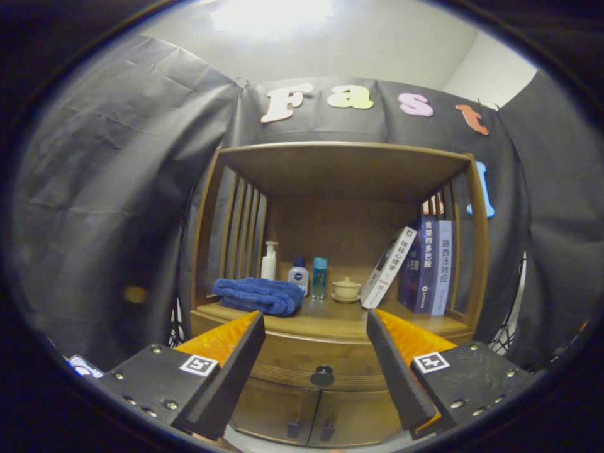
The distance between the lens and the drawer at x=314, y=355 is 27.1 cm.
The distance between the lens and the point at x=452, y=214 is 38.8 cm.
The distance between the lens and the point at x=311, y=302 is 51.9 cm.
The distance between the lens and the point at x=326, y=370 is 24.6 cm.
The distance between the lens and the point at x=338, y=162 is 43.3 cm.
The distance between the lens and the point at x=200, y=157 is 82.4 cm.
